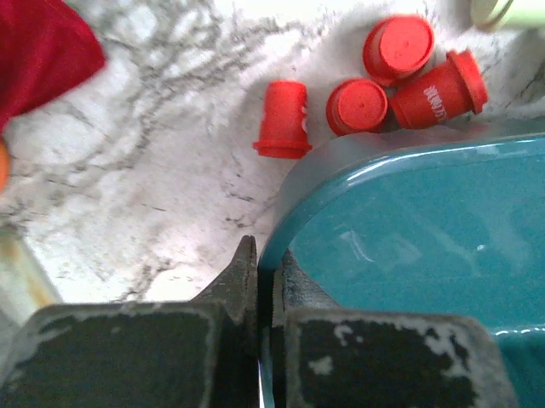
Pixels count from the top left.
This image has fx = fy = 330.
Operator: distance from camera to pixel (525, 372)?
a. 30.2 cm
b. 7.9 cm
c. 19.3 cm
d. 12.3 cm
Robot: c. 19.3 cm
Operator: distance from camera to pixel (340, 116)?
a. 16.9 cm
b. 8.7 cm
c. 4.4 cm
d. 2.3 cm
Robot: a. 16.9 cm
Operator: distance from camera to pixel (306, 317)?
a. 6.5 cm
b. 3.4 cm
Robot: b. 3.4 cm
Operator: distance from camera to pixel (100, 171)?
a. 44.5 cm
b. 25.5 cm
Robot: b. 25.5 cm
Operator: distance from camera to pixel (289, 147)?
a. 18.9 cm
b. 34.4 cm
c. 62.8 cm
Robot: a. 18.9 cm
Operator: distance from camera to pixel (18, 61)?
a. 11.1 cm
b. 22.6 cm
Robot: b. 22.6 cm
